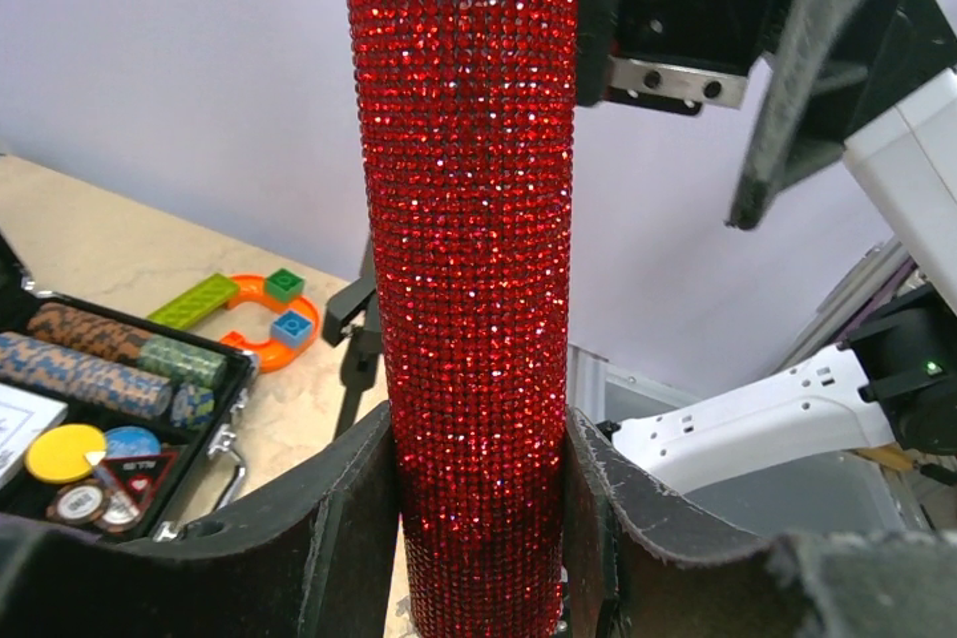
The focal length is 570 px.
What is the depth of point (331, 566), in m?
0.085
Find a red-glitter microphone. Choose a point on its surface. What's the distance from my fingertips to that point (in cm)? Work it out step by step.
Where the fingertips would meet: pixel (481, 418), depth ≈ 14.8 cm
Red-glitter microphone: pixel (463, 60), depth ≈ 8.7 cm
Forward = object depth − fingertip depth = 8.7 − 14.8 = -6.1 cm
Right of the fingertips ≈ 0.0 cm
Down from the fingertips ≈ -6.4 cm
Total distance = √(forward² + right² + down²) = √((-6.1)² + 0.0² + (-6.4)²) = 8.8 cm
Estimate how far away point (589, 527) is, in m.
0.095
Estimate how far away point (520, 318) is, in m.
0.103
